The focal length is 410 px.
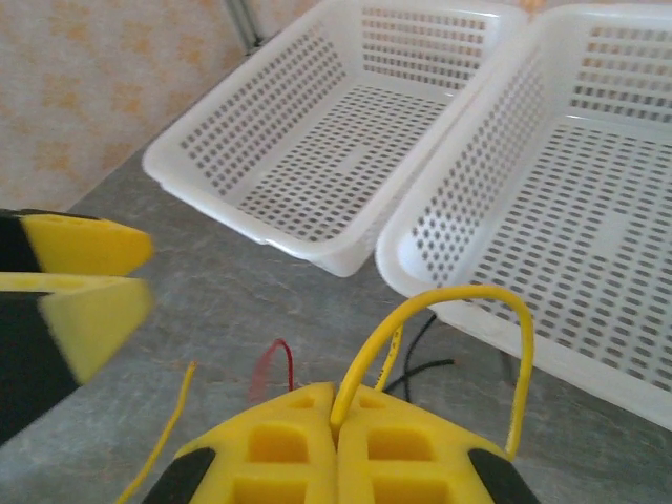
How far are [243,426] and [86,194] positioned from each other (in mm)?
627

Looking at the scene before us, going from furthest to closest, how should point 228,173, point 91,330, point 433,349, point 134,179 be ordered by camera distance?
point 134,179 > point 228,173 > point 433,349 > point 91,330

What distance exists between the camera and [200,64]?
0.726 metres

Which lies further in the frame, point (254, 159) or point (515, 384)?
point (254, 159)

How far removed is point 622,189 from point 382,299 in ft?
0.799

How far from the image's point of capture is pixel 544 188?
1.301 feet

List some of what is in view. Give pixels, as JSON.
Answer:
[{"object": "yellow cable", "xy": [462, 293]}]

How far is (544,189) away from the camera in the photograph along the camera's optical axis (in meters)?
0.396

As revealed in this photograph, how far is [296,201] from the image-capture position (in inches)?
18.29

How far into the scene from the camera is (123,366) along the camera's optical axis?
40.1 centimetres

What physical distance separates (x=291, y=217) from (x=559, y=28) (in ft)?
1.061

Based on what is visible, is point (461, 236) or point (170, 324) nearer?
point (461, 236)

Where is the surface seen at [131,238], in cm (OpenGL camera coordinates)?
(-11.9, 0.6, -23.2)

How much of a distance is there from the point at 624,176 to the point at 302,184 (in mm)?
327

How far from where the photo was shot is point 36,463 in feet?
1.195

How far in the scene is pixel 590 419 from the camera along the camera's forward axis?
0.285 metres

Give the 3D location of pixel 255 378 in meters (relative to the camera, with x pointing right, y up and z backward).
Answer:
(-0.075, -0.115, -0.362)

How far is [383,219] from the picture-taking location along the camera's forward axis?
312 mm
